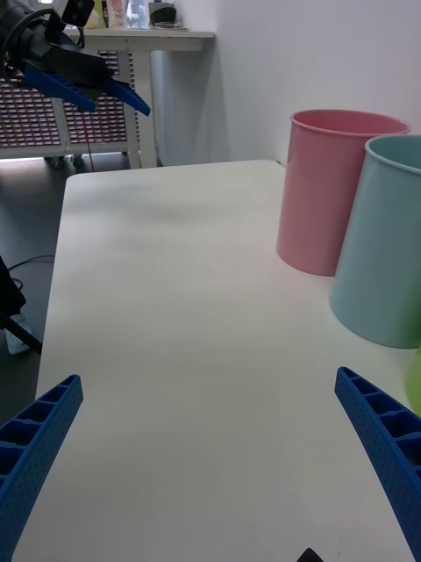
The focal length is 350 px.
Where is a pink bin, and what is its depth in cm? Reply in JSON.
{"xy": [338, 188], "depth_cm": 47.4}
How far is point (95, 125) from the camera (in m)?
3.462
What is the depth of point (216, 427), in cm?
34.6
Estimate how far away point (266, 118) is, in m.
1.095
